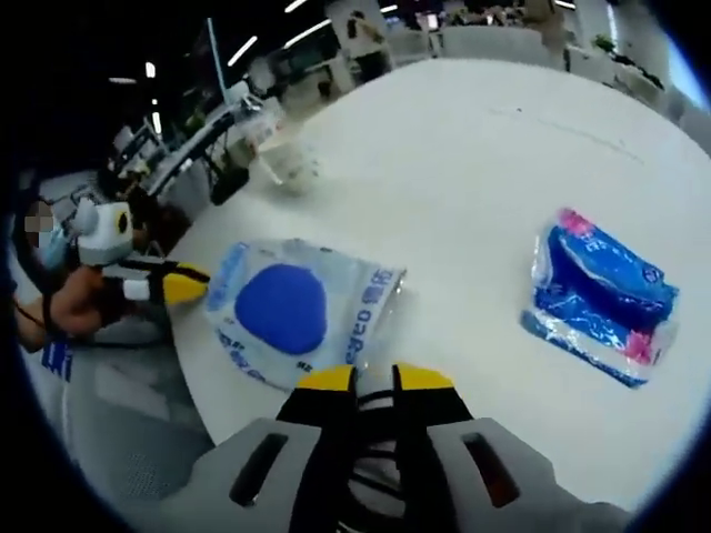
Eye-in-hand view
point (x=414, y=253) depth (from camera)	18.5 cm
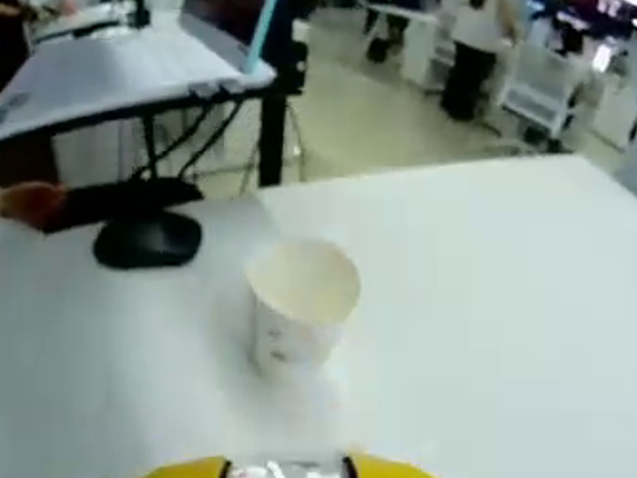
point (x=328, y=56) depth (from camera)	432.8 cm
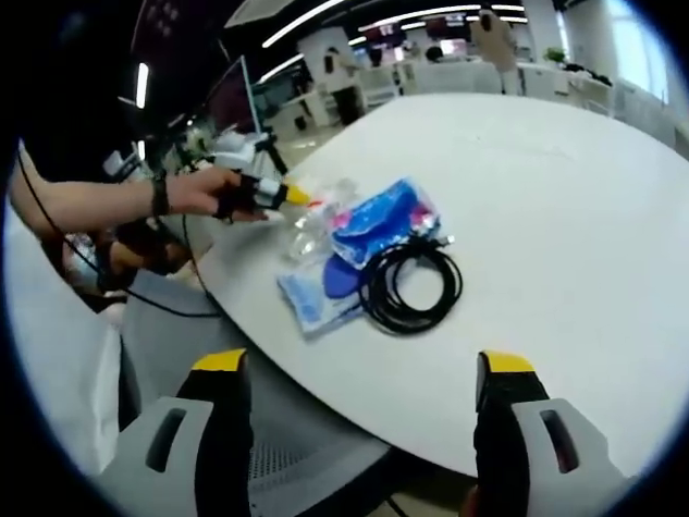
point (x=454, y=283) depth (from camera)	22.5 cm
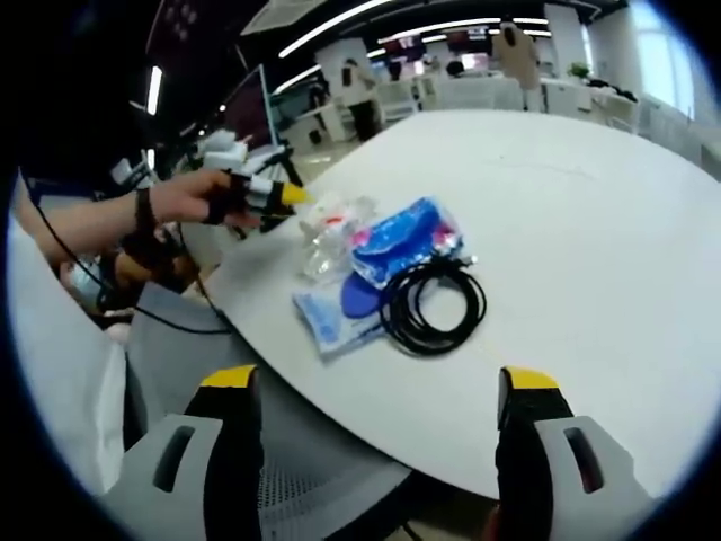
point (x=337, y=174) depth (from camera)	65.5 cm
